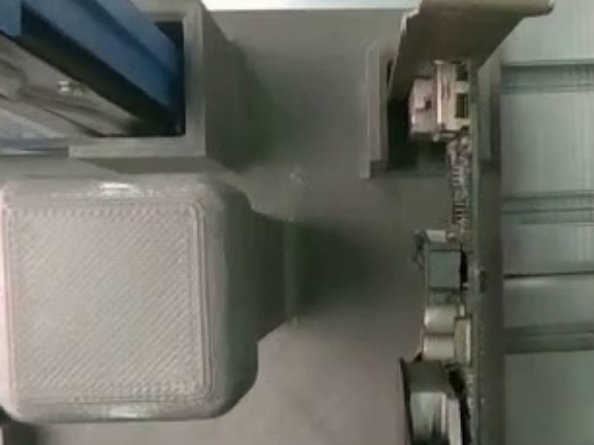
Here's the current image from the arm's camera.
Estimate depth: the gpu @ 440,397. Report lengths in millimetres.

~151 mm

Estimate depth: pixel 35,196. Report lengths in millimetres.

~91 mm

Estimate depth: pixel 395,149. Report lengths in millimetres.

~206 mm

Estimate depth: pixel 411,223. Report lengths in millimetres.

~226 mm

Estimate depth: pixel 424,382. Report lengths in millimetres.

~154 mm

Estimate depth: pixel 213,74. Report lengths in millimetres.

~202 mm

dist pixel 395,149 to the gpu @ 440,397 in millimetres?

~78 mm

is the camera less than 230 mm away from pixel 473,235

yep

